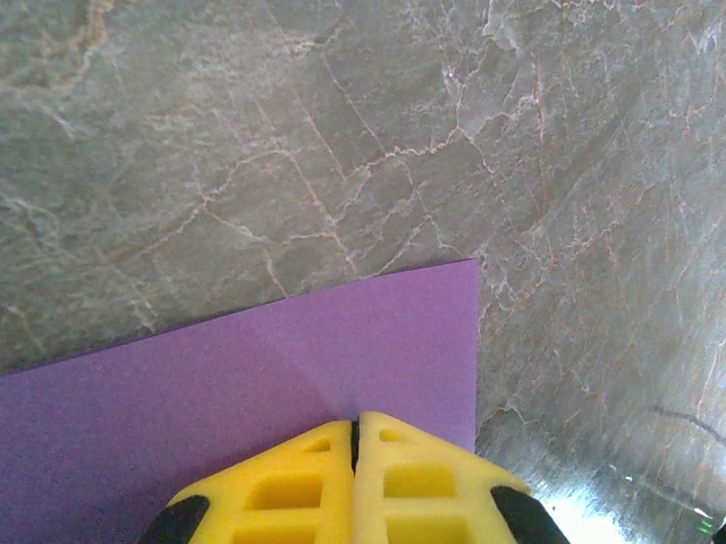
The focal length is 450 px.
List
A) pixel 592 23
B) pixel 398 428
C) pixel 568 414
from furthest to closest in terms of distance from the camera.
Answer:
pixel 568 414 > pixel 592 23 > pixel 398 428

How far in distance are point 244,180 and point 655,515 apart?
10.82 inches

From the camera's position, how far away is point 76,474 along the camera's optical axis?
62mm

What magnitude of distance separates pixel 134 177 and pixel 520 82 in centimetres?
9.4

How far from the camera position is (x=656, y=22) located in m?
0.15

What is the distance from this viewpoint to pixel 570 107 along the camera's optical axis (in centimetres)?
12.7

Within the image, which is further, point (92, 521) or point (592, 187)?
point (592, 187)

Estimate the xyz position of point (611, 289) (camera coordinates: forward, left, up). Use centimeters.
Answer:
(16.0, -9.2, -0.6)

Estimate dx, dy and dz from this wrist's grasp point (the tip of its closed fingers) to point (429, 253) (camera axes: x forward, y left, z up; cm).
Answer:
(0.7, -1.5, 3.9)

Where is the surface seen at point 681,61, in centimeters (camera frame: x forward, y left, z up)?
(16.9, -12.3, 8.1)

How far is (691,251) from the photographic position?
8.11 inches

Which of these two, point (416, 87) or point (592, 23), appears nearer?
point (416, 87)

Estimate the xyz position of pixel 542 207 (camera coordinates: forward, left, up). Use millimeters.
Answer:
(126, -52, 18)

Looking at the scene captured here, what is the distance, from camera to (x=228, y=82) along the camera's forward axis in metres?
0.07

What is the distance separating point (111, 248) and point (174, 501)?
0.120 ft

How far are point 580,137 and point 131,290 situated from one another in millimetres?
128

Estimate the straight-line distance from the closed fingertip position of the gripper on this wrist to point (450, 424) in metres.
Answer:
0.03

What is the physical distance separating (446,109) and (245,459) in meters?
0.08

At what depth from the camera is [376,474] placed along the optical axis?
2.64 inches

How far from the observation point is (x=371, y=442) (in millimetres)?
77

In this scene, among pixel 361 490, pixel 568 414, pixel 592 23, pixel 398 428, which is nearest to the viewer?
pixel 361 490

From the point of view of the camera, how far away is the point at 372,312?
3.59 inches

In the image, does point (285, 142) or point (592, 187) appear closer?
point (285, 142)

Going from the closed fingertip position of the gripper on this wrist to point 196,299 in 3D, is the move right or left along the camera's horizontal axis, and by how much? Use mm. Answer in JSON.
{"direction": "left", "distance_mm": 27}

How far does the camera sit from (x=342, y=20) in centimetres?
7.9

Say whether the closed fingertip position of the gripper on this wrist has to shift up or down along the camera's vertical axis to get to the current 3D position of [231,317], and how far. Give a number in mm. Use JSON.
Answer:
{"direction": "up", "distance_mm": 27}

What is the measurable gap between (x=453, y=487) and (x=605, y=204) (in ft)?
0.39
